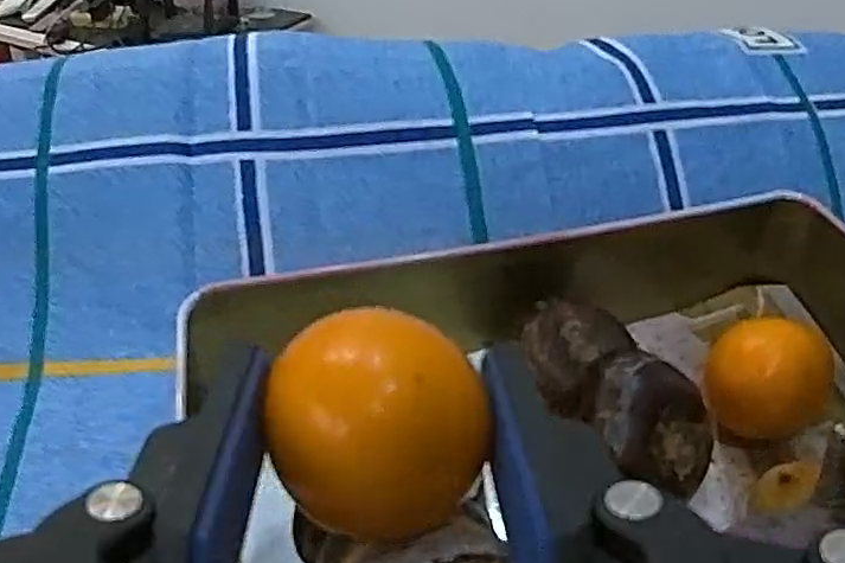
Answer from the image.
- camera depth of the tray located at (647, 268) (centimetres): 22
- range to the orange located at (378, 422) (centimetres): 10
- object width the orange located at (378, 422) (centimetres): 3
